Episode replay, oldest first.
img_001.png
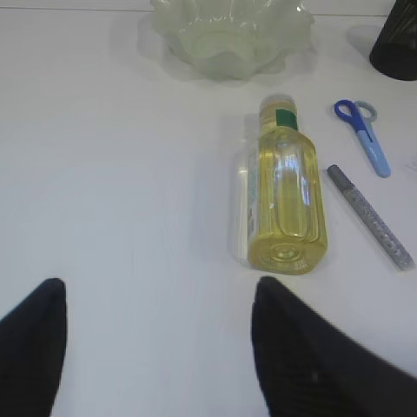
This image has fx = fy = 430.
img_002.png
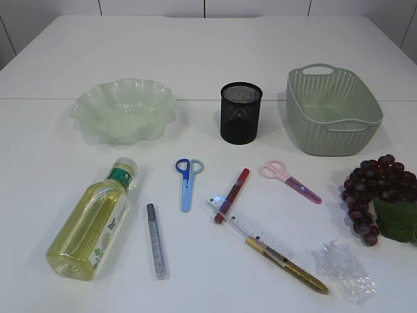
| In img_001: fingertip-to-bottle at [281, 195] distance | 28 cm |
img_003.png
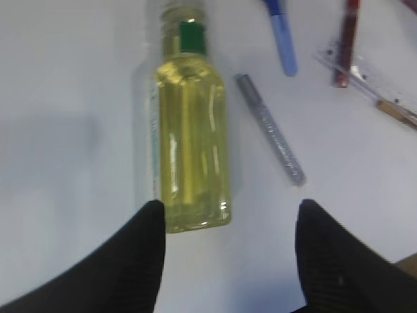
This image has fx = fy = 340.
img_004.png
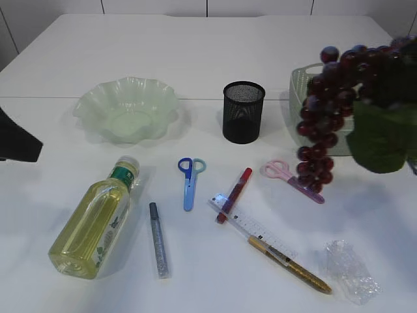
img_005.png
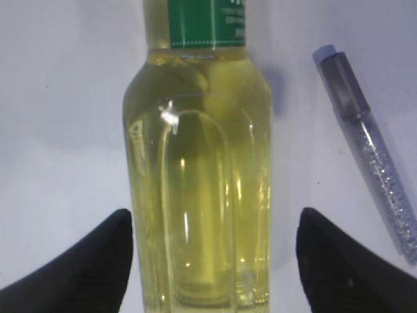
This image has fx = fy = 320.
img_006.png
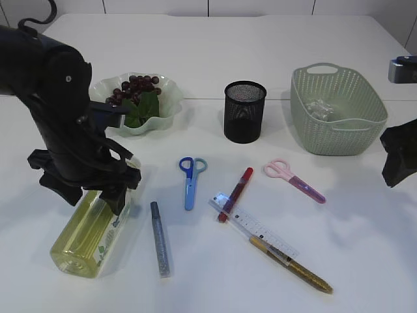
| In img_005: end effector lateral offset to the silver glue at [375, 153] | Right by 8 cm |
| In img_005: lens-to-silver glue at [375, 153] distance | 16 cm |
